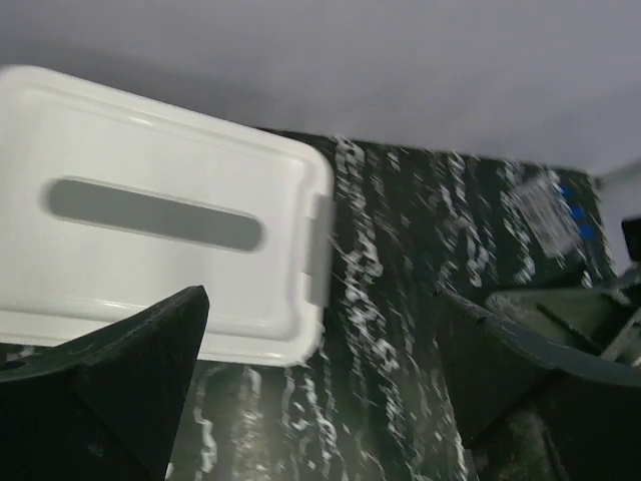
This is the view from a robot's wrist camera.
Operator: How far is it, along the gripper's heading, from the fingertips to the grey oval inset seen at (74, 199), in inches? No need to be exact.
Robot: 5
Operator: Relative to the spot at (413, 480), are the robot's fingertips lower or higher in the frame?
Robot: higher
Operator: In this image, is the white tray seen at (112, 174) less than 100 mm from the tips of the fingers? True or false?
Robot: false
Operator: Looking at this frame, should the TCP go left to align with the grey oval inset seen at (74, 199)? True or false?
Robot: true
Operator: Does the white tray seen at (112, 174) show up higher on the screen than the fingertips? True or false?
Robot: true
